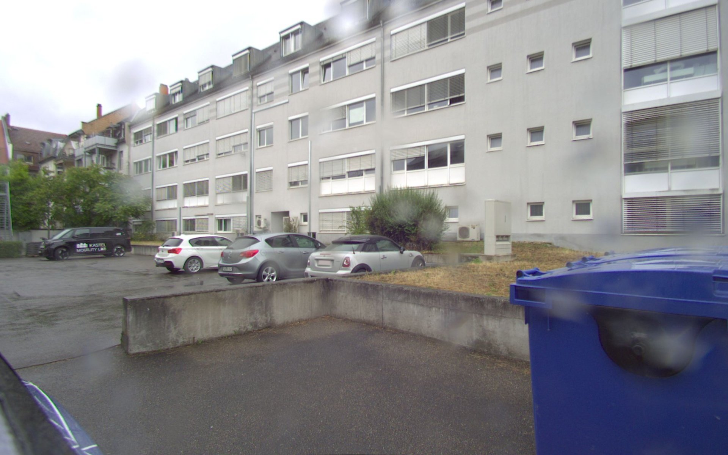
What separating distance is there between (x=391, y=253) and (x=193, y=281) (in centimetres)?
672

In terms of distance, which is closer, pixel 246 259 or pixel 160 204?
pixel 246 259

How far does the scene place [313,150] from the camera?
2369 centimetres

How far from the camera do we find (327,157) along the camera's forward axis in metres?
23.0

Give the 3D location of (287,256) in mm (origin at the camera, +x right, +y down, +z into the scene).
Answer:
(-2016, 845, 10784)

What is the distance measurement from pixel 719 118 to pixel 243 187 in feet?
88.2

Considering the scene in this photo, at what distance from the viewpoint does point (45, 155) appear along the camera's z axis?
53.4m

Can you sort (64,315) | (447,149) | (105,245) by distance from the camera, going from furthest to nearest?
(105,245)
(447,149)
(64,315)

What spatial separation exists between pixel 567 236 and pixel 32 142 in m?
78.2

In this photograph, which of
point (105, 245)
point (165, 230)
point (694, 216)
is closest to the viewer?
point (694, 216)

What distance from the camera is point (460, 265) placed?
9.68m

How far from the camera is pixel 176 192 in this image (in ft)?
112

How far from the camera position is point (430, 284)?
19.9 feet

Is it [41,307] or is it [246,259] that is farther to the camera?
[246,259]

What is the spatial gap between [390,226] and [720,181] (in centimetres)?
1084

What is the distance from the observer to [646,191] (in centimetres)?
1338

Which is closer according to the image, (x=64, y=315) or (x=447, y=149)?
(x=64, y=315)

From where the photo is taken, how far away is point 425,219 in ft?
45.8

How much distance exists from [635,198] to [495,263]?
299 inches

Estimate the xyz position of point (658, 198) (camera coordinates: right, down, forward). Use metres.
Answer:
(10.51, -0.94, 13.27)

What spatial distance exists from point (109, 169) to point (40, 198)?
11.6 m

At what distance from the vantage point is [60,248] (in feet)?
72.2

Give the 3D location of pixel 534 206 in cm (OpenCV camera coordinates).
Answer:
(742, -79, 1590)
